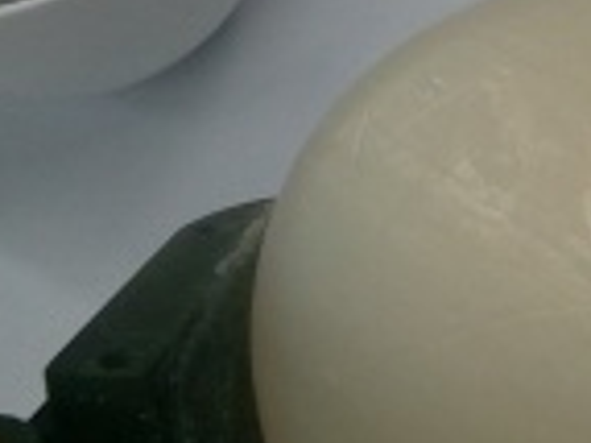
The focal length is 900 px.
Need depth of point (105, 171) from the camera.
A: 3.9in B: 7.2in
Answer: B
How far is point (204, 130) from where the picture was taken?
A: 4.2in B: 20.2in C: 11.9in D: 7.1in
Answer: D
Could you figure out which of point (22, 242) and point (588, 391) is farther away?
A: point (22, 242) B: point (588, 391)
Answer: A
